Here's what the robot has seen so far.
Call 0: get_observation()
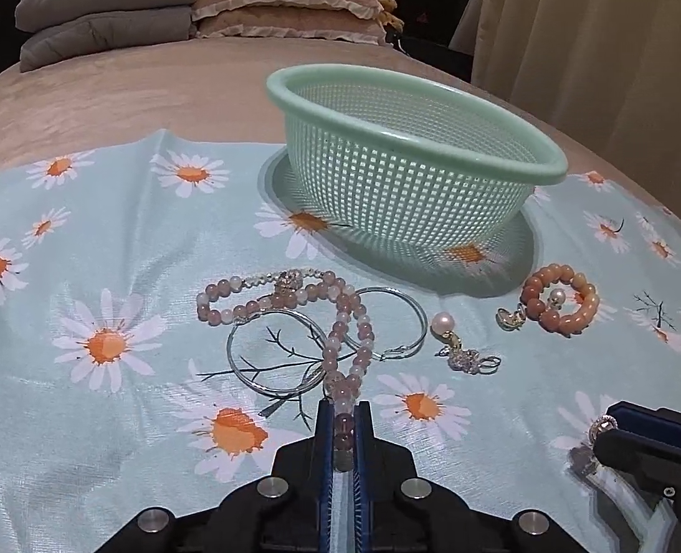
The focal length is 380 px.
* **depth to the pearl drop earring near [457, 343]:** 181 mm
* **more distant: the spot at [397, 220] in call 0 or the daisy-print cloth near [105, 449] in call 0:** the spot at [397, 220] in call 0
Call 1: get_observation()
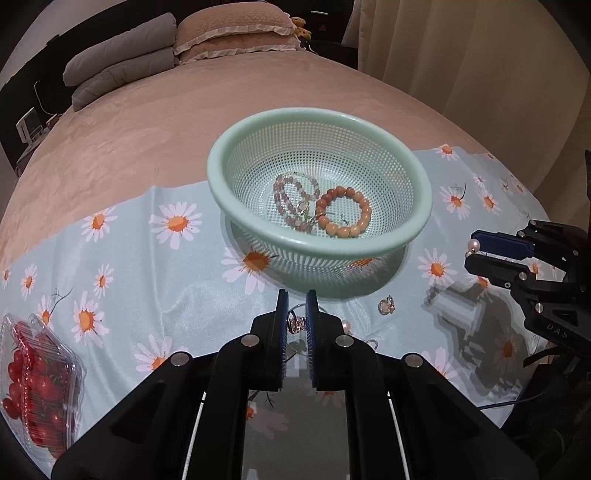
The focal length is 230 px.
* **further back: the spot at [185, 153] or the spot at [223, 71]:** the spot at [223, 71]
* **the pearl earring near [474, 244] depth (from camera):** 141 mm
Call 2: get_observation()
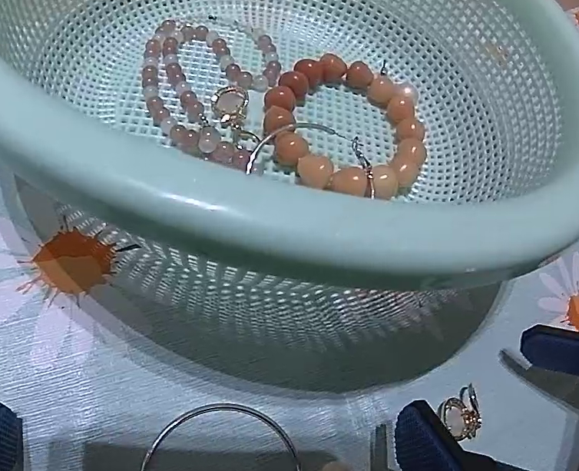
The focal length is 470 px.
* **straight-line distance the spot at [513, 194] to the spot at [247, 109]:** 98 mm
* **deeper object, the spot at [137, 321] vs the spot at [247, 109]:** the spot at [247, 109]
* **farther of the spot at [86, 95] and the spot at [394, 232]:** the spot at [86, 95]
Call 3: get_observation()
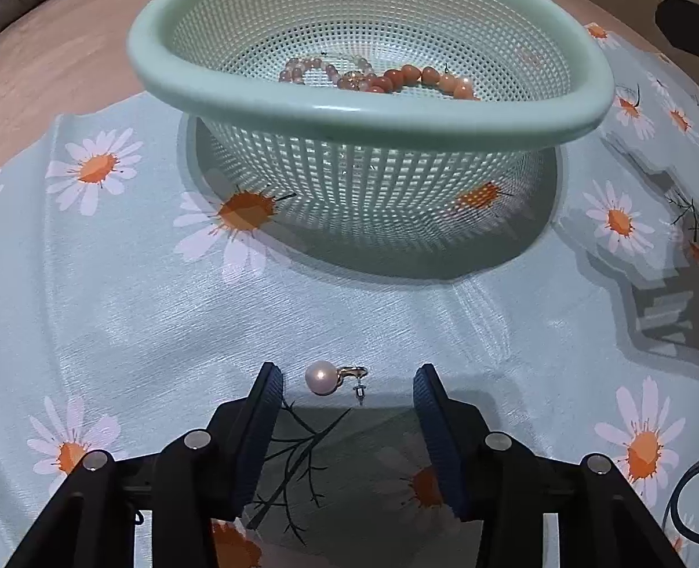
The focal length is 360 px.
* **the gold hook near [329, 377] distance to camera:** 120 mm
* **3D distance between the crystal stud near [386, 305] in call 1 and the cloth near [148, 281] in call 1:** 227 mm
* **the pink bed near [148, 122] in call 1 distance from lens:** 365 mm
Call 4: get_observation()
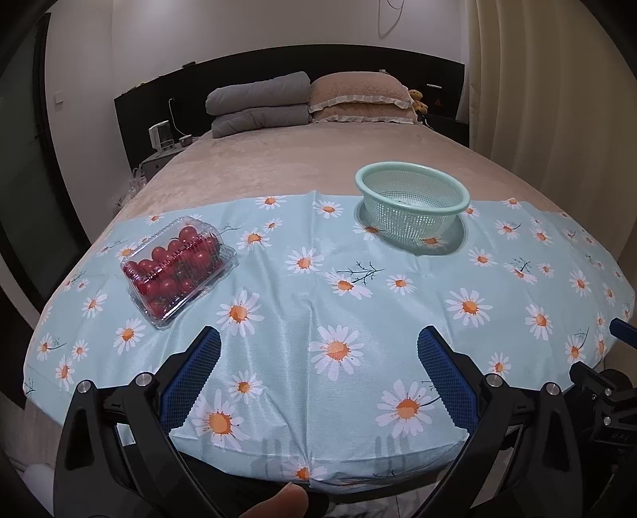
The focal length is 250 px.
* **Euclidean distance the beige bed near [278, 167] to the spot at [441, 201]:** 457 mm
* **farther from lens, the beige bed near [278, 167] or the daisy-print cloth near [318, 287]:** the beige bed
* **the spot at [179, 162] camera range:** 896 mm
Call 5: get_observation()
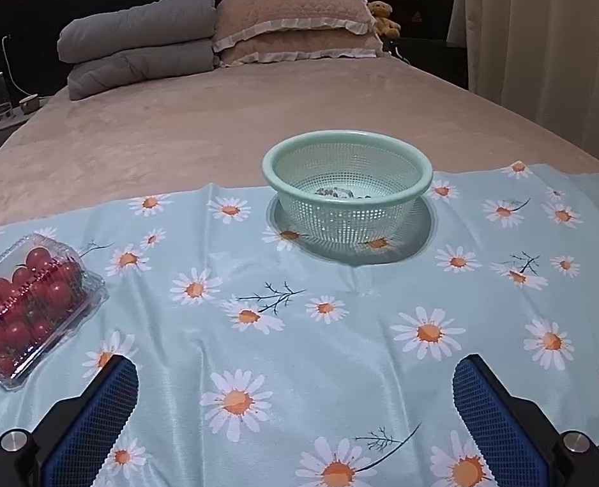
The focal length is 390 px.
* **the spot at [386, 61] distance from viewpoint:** 1390 mm
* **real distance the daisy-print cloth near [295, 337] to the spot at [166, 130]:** 643 mm
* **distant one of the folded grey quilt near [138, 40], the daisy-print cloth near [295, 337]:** the folded grey quilt
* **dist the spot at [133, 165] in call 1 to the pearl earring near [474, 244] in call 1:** 435 mm
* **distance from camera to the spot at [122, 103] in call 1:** 483 mm
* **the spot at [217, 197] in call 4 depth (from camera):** 549 mm
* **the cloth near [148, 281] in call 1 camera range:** 181 mm
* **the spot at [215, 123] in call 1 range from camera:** 349 mm
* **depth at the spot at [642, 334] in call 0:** 213 mm
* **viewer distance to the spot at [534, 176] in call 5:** 566 mm
